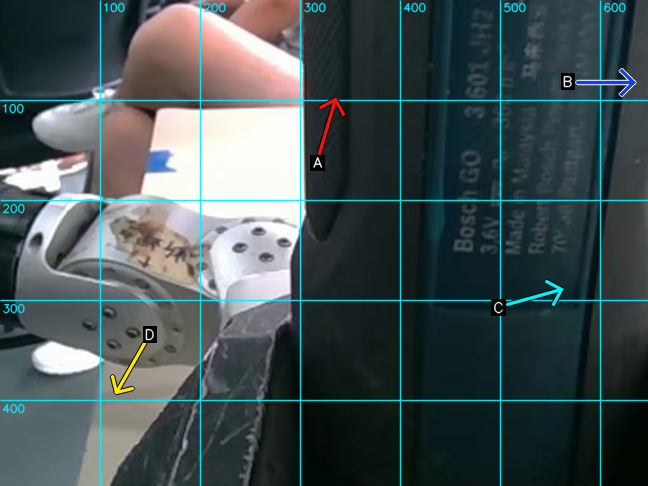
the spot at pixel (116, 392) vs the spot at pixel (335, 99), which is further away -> The spot at pixel (116, 392)
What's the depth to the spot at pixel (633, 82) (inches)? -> 2.3 inches
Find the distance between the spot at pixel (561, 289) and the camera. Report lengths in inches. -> 2.4 inches
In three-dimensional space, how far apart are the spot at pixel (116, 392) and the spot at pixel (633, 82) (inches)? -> 12.3 inches
